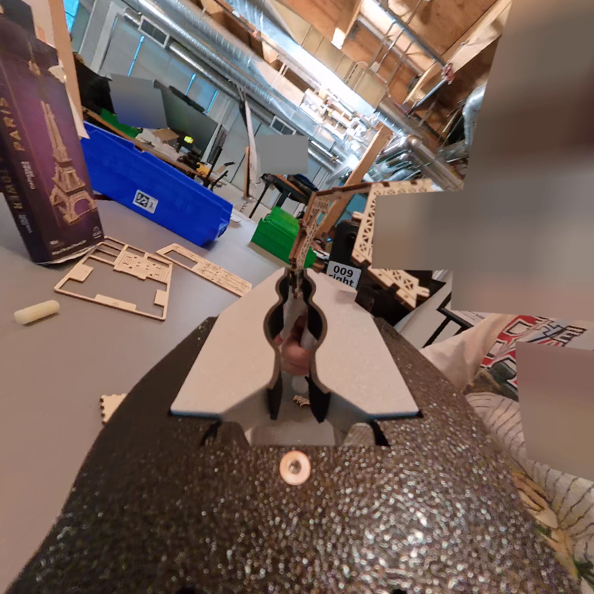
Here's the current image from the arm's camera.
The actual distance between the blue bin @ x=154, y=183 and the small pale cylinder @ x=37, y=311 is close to 398 mm.
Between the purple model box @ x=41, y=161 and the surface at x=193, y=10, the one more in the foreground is the purple model box @ x=41, y=161.
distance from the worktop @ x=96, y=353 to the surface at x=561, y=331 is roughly 474 mm
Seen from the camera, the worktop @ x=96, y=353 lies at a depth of 185 mm.
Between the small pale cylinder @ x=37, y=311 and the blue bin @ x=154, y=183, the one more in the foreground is the small pale cylinder.
